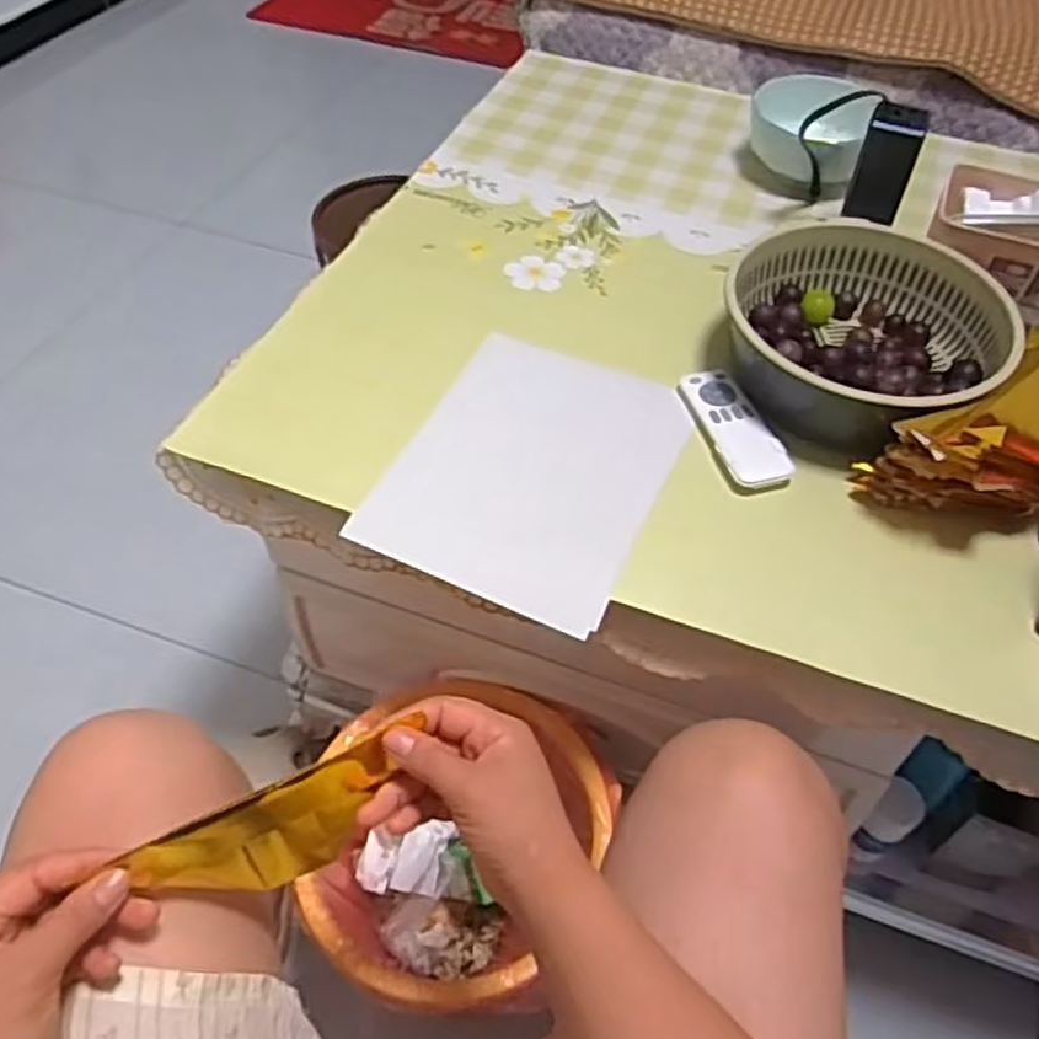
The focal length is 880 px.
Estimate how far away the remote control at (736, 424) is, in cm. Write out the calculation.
Opposite edges: (697, 372), (771, 490)
Physical span parallel to the image plane ≈ 10.9 cm
Span in pixels = √((771 − 697)² + (490 − 372)²) = 139 px
Depth = focal length × physical span / span in pixels = 880 × 10.9 / 139 = 69.0 cm
